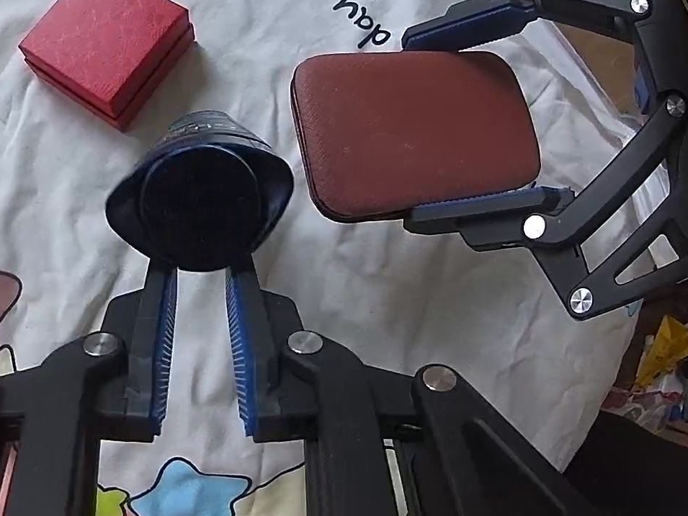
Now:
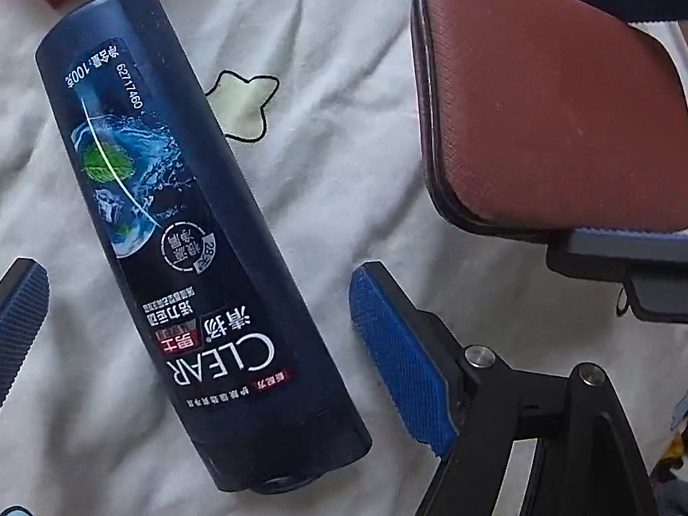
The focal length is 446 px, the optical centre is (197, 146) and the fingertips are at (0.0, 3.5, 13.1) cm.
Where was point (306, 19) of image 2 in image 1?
[281, 110]
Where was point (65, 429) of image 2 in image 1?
[197, 388]
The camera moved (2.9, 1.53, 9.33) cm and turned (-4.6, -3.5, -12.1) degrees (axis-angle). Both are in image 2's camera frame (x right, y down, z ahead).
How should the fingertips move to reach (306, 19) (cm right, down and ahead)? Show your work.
In image 1: (281, 110)
Lens distortion: too large to triangulate
Depth by eye ~ 13.9 cm
Right of the camera ~ 3.6 cm
Down from the camera ~ -4.2 cm
Offset = (right, down, depth) - fingertips = (3.6, -4.2, 13.9) - (0.0, 3.5, 13.1) = (3.6, -7.7, 0.8) cm
Between the fingers? no
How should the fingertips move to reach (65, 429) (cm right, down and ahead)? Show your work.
In image 1: (197, 388)
Lens distortion: too large to triangulate
Depth by eye ~ 11.1 cm
Right of the camera ~ -4.0 cm
Down from the camera ~ 8.6 cm
Offset = (right, down, depth) - fingertips = (-4.0, 8.6, 11.1) - (0.0, 3.5, 13.1) = (-4.0, 5.1, -2.0) cm
Between the fingers? no
